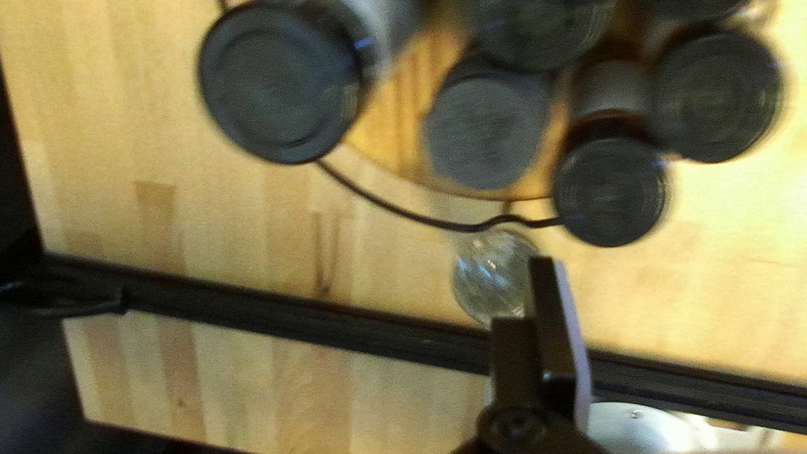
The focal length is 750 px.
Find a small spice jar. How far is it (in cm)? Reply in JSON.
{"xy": [489, 114], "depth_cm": 25.1}
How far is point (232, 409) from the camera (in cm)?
55.1
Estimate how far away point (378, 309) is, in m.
0.478
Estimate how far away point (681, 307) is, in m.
0.437
